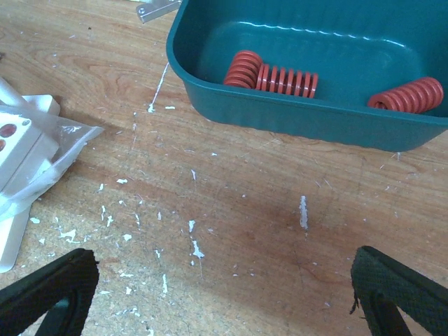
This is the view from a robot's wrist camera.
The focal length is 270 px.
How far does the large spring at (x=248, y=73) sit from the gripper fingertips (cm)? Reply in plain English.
Distance from the claw tips to the large spring at (x=248, y=73) is estimated at 18.8 cm.
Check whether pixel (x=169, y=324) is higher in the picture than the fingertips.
No.
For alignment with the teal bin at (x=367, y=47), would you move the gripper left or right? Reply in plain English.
To center on the teal bin at (x=367, y=47), the arm must translate right.
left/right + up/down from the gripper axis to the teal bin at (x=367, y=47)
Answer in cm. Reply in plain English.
Aligning the claw with the teal bin at (x=367, y=47) in the gripper frame takes 15.0 cm right and 5.7 cm up.
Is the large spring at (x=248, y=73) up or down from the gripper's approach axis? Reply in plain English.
To aim directly at the large spring at (x=248, y=73), the end effector must shift, in its own frame, up.
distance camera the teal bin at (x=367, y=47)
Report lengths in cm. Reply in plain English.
The teal bin at (x=367, y=47) sits 28.7 cm from the camera.
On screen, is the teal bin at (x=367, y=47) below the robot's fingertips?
No.
